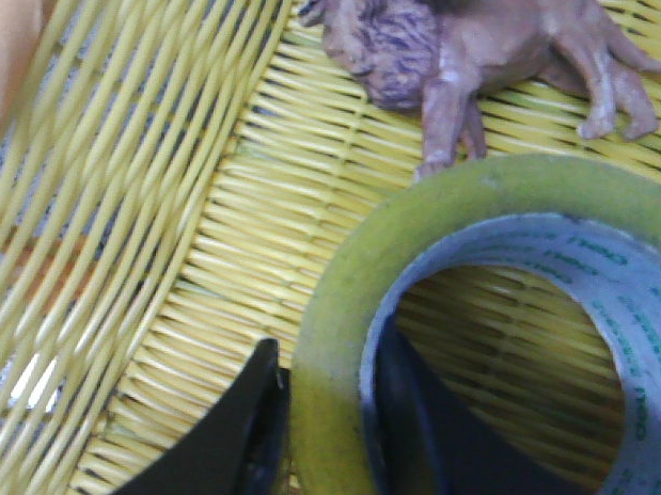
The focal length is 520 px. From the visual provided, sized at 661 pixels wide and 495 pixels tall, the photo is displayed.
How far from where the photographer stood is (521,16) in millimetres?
152

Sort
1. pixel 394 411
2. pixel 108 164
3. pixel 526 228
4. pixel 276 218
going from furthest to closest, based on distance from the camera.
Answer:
pixel 276 218
pixel 108 164
pixel 526 228
pixel 394 411

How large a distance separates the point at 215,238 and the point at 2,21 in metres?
0.079

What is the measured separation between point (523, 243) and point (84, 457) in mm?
133

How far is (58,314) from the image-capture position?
13.7 centimetres

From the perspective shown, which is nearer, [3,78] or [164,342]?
[3,78]

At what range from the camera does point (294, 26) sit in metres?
0.178

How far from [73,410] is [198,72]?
0.103 meters

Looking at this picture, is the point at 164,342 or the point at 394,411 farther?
the point at 164,342

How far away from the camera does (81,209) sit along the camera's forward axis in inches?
5.45

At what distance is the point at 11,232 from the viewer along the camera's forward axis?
12.8 cm

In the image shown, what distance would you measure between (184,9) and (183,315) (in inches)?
3.52

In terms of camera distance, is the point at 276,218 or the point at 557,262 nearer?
the point at 557,262

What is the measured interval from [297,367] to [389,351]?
0.018 metres

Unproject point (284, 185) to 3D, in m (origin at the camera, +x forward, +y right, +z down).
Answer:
(0.171, -0.015, -0.020)

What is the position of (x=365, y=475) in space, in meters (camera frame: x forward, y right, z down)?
(0.096, 0.006, 0.041)

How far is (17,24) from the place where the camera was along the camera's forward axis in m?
0.121

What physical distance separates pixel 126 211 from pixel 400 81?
0.284ft

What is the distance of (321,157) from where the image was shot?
17.3 centimetres

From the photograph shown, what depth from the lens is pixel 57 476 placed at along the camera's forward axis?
0.146m

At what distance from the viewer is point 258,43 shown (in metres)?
0.170

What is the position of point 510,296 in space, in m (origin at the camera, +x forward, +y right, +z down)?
(0.162, 0.055, 0.015)

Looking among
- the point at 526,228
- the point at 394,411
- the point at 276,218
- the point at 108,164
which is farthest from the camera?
the point at 276,218
